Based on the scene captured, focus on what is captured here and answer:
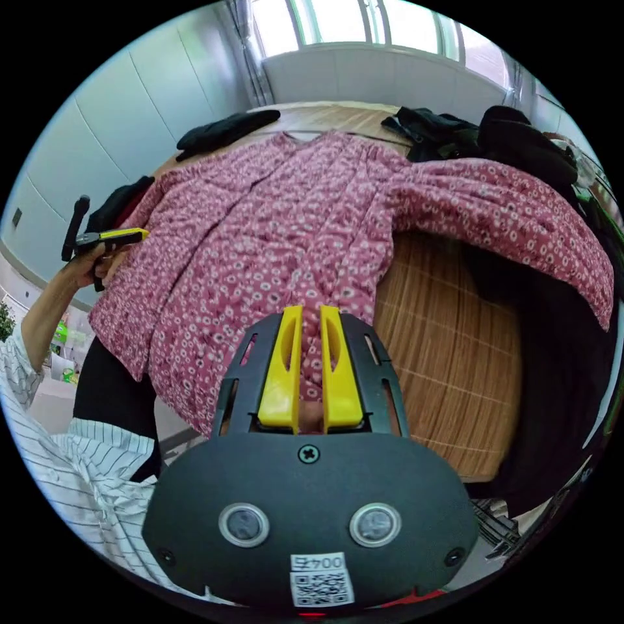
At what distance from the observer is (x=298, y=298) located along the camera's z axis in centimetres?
21.1

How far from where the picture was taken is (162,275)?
10.14 inches

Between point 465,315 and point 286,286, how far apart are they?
25.8 cm

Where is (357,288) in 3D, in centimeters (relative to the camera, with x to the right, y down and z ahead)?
(5.0, -3.5, 20.6)

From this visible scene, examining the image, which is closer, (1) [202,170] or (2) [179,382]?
(2) [179,382]

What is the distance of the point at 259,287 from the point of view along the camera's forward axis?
22.2cm

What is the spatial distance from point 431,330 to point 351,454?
22.3cm

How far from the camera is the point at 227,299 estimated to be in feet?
0.72

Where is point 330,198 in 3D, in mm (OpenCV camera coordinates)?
(27, -201, 266)

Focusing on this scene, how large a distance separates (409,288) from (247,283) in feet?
0.72

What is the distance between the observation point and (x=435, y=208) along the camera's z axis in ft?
0.64

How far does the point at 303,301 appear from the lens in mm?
210

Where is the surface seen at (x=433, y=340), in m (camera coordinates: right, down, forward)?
(0.156, 0.028, 0.208)

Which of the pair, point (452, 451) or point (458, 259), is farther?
point (458, 259)

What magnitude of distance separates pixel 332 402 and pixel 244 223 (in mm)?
301

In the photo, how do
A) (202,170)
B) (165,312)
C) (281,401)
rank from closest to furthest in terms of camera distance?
(281,401), (165,312), (202,170)

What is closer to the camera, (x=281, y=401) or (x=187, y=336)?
(x=281, y=401)

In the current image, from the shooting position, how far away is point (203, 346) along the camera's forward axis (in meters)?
0.21

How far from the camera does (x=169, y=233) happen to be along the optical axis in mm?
294

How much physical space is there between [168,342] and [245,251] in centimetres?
17.7

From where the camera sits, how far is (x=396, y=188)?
0.22 meters

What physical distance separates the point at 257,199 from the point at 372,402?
361mm

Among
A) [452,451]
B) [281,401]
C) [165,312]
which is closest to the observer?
[281,401]
